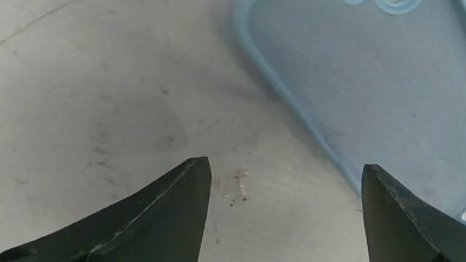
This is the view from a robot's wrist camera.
Prompt: How far apart are the fingertips and the blue case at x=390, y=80 (cm)?
Response: 6.1

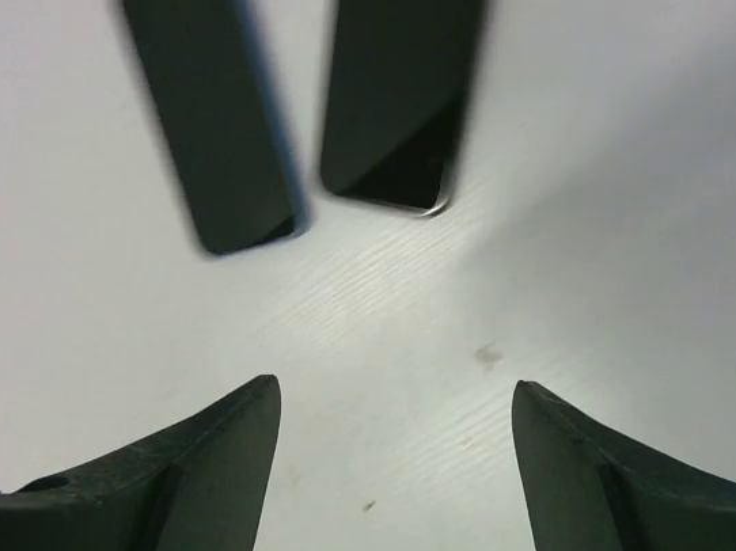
Prompt: How far apart are the fingertips and the phone at x=403, y=53 (cm)?
Response: 16.6

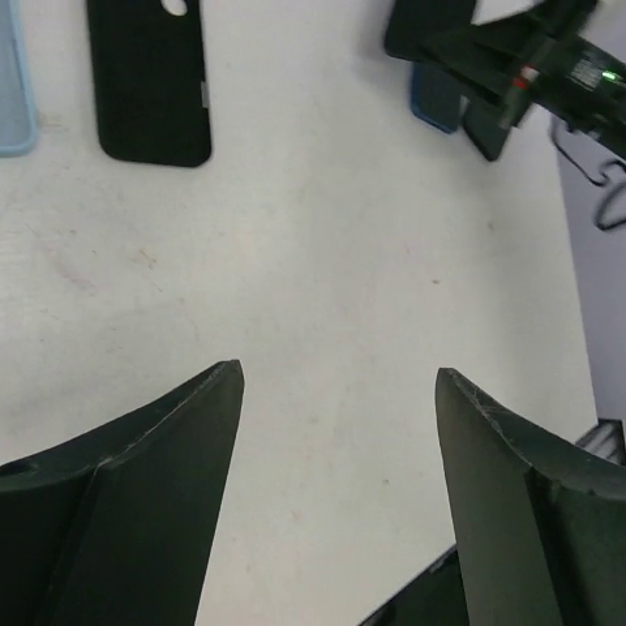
Prompt: How far apart are the fingertips and the phone case at x=149, y=55 (cm)?
Response: 30.9

